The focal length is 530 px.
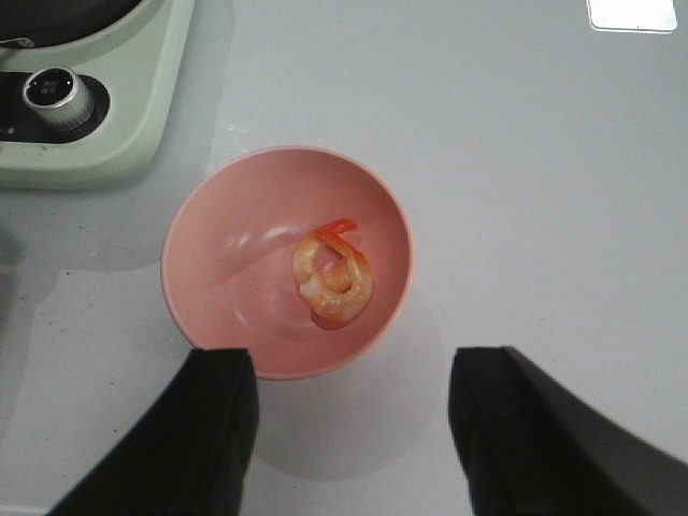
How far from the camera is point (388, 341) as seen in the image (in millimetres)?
324

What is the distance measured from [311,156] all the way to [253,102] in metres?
0.12

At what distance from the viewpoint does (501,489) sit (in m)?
0.08

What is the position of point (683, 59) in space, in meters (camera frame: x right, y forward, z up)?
(0.262, 0.408, 0.143)

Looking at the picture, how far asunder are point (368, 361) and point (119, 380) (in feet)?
0.49

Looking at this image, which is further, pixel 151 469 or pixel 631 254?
pixel 631 254

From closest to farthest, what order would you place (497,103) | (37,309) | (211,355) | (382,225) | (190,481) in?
(190,481), (211,355), (382,225), (37,309), (497,103)

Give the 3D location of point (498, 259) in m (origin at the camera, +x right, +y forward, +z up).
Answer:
(0.102, 0.343, -0.009)

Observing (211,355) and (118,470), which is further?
(211,355)

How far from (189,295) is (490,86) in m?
0.27

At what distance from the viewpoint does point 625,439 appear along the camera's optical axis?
0.08 meters

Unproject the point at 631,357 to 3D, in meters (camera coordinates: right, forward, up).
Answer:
(0.172, 0.316, -0.066)

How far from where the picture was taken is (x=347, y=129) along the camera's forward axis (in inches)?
15.28

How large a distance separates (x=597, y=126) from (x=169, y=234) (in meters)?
0.30

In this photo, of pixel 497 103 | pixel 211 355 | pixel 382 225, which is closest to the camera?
pixel 211 355

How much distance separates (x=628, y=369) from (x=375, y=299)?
154mm

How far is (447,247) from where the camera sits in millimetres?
348

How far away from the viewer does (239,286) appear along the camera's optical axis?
0.33 m

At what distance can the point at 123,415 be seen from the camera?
1.018 ft

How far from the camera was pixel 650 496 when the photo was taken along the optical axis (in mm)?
67

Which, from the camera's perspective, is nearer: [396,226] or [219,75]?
[396,226]

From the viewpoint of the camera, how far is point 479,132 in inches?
15.12
